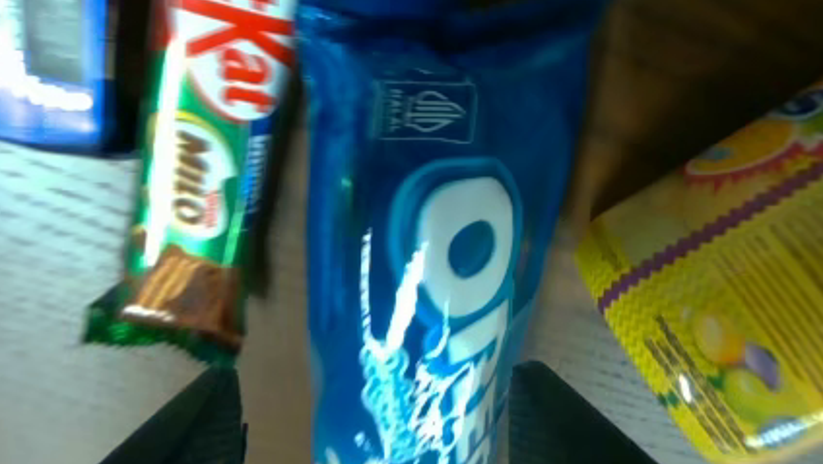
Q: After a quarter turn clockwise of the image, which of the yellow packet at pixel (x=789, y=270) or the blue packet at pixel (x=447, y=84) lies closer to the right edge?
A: The blue packet
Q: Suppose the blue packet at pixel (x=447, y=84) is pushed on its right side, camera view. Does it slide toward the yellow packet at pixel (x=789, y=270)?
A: No
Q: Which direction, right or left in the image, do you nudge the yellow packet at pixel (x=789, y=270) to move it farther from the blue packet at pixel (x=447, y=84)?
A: Right
